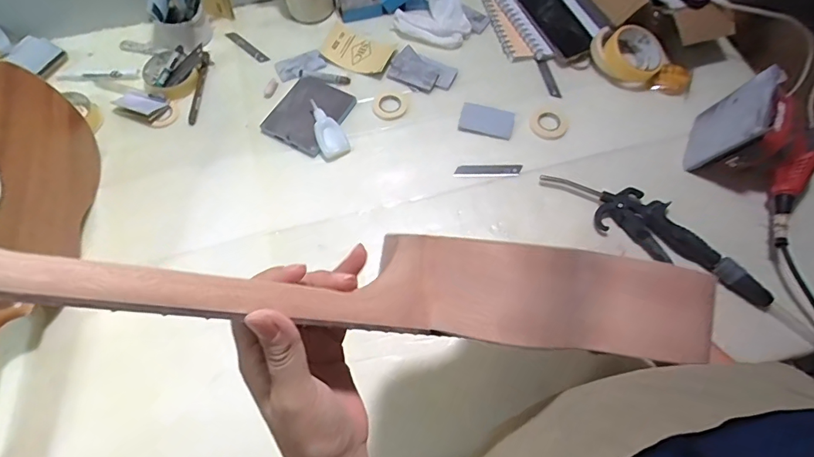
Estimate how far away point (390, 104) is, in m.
0.705
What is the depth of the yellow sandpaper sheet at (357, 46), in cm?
75.6
